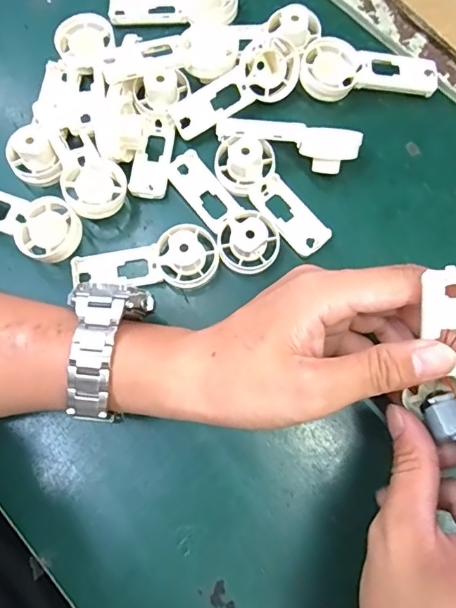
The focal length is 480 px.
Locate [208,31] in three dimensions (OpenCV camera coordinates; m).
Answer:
(-0.014, -0.192, 0.342)

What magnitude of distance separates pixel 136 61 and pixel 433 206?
0.216m

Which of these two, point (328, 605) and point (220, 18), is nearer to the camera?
point (328, 605)

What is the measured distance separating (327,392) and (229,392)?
4.6 centimetres

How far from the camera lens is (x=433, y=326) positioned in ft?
0.718

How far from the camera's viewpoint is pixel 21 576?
0.347 meters

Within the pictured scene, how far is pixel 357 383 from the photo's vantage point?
22.0 centimetres

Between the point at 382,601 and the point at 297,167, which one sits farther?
the point at 297,167

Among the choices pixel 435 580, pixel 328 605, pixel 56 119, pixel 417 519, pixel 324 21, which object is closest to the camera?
pixel 435 580

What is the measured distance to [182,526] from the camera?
0.282 metres

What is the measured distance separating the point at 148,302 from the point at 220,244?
0.222ft

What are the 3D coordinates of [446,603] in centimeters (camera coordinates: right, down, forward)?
(8.1, 11.1, 18.0)

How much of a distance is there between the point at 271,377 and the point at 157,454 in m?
0.108

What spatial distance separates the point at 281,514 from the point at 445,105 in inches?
11.50

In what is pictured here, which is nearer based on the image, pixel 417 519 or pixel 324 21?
pixel 417 519

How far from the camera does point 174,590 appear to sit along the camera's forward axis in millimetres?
273

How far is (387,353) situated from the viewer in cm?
22.5

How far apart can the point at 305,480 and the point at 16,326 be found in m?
0.185

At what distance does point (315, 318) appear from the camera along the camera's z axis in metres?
0.226

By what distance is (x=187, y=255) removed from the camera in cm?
29.2

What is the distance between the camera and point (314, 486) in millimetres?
286

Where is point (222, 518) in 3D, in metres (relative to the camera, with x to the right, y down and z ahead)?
(-0.003, 0.124, 0.282)

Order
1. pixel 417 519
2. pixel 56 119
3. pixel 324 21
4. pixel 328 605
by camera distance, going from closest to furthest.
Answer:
1. pixel 417 519
2. pixel 328 605
3. pixel 56 119
4. pixel 324 21
